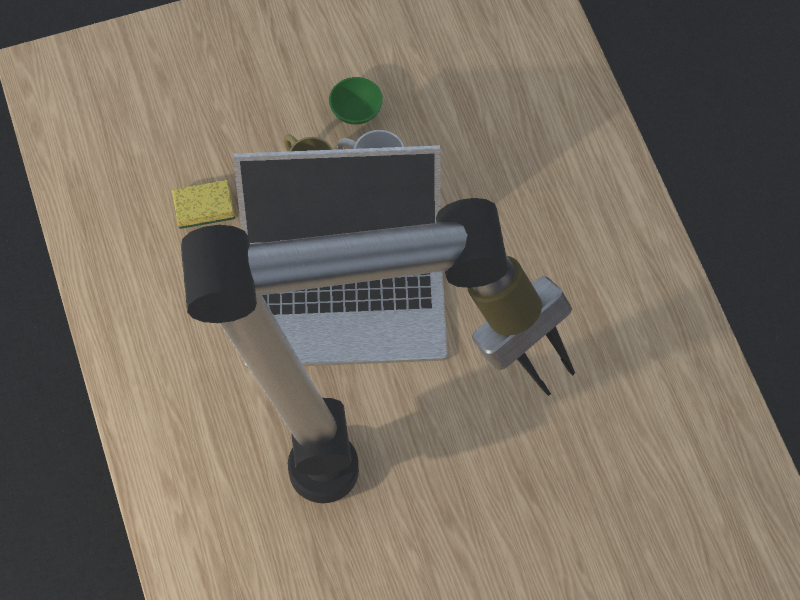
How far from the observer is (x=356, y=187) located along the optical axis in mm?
2616

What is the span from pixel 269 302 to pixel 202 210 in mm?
185

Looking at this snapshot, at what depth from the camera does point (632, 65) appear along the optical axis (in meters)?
3.697

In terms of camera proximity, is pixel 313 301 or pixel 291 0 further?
pixel 291 0

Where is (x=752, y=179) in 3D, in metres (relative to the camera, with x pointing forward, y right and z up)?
(3.573, 0.714, 0.244)

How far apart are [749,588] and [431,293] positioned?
2.081ft

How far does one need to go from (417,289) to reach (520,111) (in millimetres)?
365

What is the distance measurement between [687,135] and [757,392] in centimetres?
112.7

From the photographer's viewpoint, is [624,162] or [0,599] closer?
[624,162]

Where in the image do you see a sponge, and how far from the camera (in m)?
(203, 204), 2.712 m

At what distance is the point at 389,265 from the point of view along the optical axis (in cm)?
206.2

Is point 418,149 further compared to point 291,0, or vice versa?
point 291,0

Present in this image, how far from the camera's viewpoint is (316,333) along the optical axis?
2.631 m

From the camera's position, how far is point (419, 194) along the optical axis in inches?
103.62

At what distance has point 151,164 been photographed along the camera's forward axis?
277.7 centimetres

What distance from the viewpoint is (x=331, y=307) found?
8.696ft

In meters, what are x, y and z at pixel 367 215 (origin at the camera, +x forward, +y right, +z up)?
(2.659, -0.049, 0.127)

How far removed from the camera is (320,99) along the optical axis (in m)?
2.830
